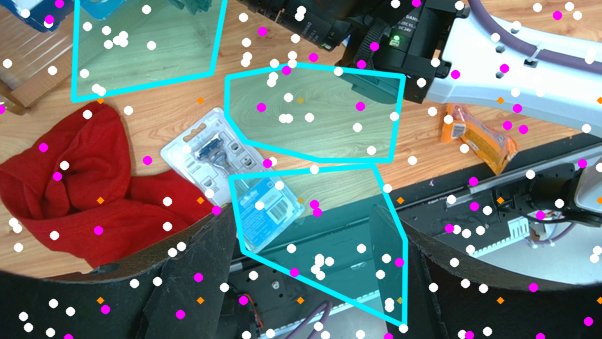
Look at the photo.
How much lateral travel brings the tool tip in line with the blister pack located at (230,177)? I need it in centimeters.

10.6 to the left

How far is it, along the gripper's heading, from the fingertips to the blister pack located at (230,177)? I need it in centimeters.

18.6

